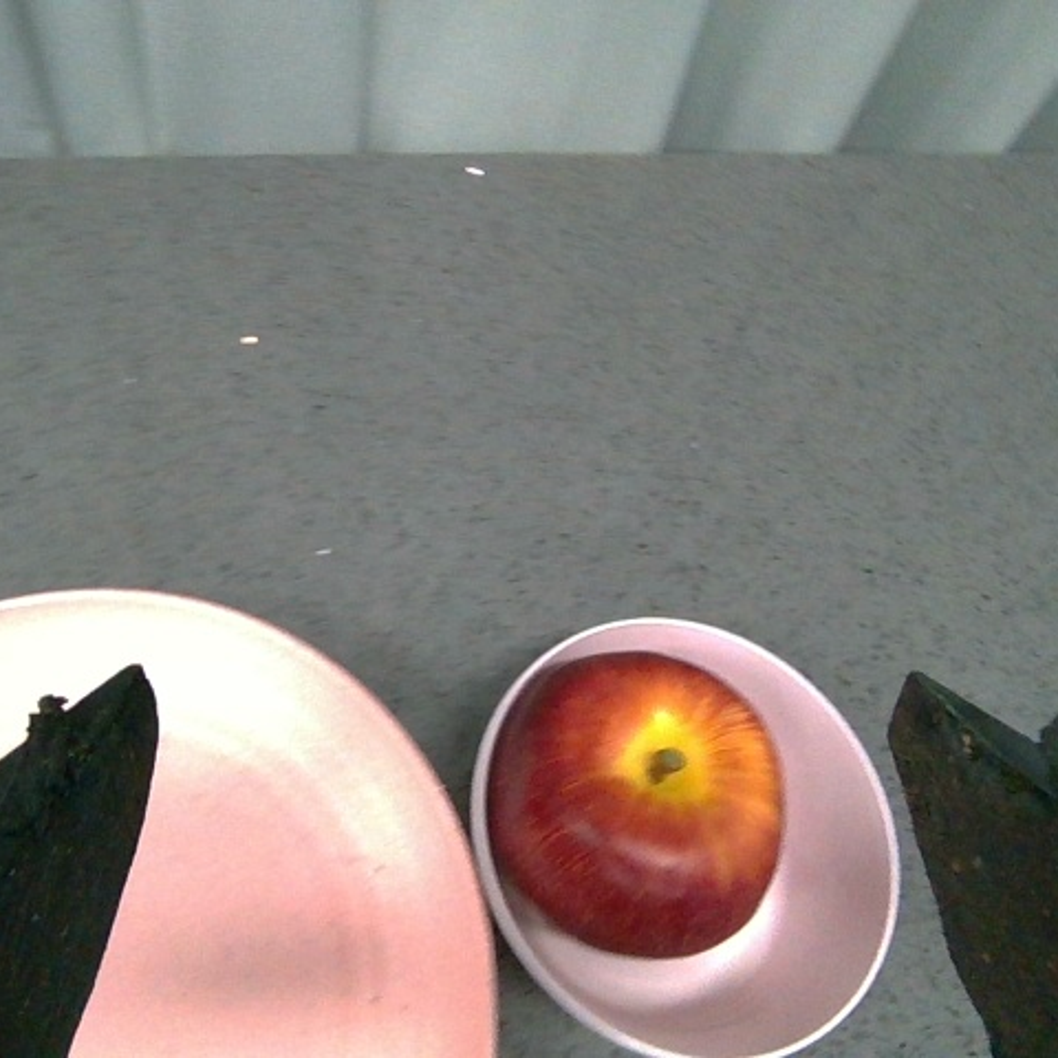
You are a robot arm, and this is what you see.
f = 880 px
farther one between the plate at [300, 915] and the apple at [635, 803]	The plate.
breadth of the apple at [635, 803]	7.5 cm.
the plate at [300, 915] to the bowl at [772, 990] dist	13.3 cm.
